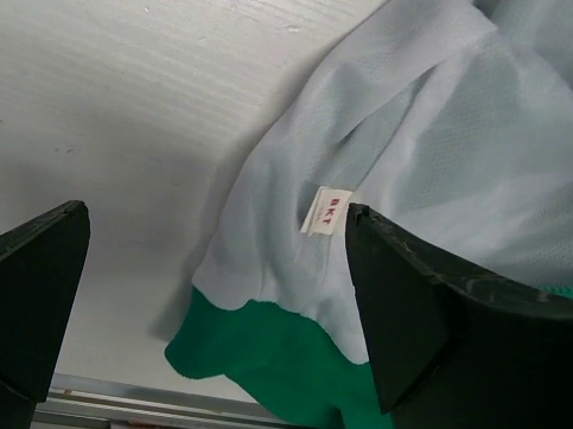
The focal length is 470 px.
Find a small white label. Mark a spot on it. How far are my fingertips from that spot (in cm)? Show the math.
Where the fingertips would meet: at (215, 213), depth ≈ 14.9 cm
Small white label: at (325, 210), depth ≈ 23.9 cm
Ahead = object depth - fingertip depth = 23.9 - 14.9 = 9.0 cm
Right of the fingertips ≈ 5.3 cm
Down from the fingertips ≈ 0.9 cm
Straight-line distance = sqrt(ahead^2 + right^2 + down^2) = sqrt(9.0^2 + 5.3^2 + 0.9^2) = 10.5 cm
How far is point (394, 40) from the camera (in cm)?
21.4
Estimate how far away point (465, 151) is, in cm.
23.5
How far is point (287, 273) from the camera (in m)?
0.249
